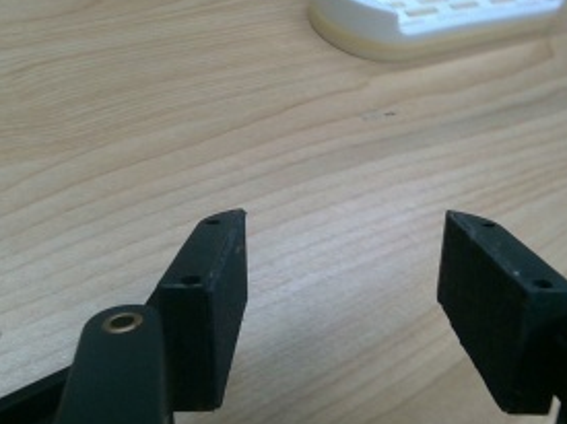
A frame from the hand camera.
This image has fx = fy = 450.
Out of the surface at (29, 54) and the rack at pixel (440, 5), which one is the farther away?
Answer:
The rack at pixel (440, 5)
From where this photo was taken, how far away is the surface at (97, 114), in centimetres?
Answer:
Around 16.9 centimetres
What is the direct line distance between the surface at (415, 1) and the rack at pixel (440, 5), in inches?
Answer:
Around 0.6 inches
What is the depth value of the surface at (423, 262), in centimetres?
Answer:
Around 14.9 centimetres
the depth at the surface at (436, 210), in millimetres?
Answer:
Around 165 millimetres
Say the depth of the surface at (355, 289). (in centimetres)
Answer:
Around 13.9 centimetres
